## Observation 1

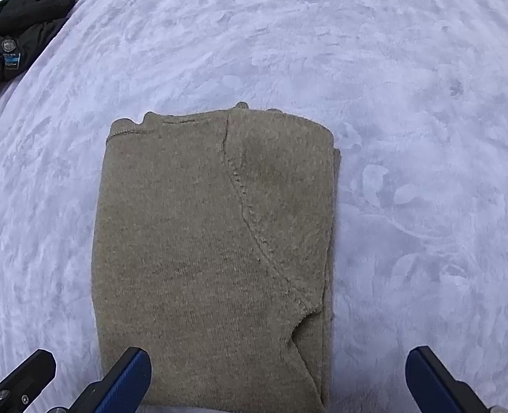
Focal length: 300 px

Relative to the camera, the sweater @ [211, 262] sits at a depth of 231mm.
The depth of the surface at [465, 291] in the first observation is 210mm.
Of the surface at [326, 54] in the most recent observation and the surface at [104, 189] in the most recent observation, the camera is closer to the surface at [104, 189] in the most recent observation.
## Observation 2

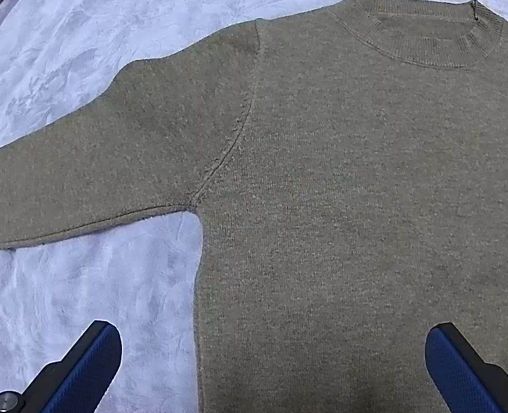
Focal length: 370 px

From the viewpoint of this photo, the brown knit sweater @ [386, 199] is 267mm away.
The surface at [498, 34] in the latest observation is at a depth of 284mm.
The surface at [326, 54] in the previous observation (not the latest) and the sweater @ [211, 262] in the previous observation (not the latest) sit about 272mm from each other.
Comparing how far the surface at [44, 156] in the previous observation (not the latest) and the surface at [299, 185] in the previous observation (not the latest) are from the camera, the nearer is the surface at [299, 185] in the previous observation (not the latest).
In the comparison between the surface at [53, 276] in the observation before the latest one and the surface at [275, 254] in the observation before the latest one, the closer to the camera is the surface at [275, 254] in the observation before the latest one.
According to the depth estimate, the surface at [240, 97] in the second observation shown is 315mm from the camera.
